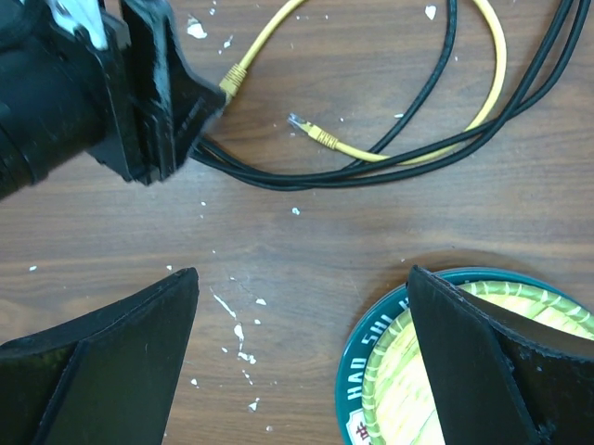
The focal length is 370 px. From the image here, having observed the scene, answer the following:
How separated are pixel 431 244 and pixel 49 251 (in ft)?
1.166

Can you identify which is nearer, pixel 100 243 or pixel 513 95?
pixel 513 95

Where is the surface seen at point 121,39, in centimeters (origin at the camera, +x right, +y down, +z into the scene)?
(-7.4, -7.6, 14.6)

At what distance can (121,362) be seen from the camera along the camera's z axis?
3.44 inches

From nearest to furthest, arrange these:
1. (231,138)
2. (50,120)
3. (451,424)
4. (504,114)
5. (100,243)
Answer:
1. (451,424)
2. (50,120)
3. (504,114)
4. (231,138)
5. (100,243)

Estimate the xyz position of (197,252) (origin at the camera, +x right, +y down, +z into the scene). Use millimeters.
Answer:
(-94, 21, 322)

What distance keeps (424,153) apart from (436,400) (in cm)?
19.3

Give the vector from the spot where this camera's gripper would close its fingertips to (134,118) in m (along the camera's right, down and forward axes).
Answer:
(-0.085, -0.074, 0.035)

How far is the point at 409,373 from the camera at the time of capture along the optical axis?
0.874 feet

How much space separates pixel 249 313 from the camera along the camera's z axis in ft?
1.041

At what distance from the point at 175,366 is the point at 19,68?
0.133 m

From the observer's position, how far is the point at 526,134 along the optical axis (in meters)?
0.260

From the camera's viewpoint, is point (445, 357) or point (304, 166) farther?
point (304, 166)

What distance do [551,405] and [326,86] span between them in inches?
10.45

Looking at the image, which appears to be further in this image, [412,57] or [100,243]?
[100,243]

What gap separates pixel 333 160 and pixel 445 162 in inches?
3.30

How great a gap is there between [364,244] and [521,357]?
0.725 ft

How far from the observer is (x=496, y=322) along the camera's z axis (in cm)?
8.7

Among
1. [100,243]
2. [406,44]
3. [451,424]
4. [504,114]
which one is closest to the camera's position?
[451,424]

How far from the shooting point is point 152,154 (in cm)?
20.1

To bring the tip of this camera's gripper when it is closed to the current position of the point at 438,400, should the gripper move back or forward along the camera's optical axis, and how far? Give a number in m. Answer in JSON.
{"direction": "back", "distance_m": 0.036}

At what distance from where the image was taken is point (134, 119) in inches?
7.27

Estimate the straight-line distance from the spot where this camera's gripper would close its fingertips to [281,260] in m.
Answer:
0.158

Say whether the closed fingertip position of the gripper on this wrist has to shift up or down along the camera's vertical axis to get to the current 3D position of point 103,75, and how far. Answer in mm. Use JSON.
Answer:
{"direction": "up", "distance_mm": 81}

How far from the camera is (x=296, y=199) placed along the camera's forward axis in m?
0.299

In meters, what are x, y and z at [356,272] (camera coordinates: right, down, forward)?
(0.042, 0.035, 0.295)

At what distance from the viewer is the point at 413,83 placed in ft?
0.892
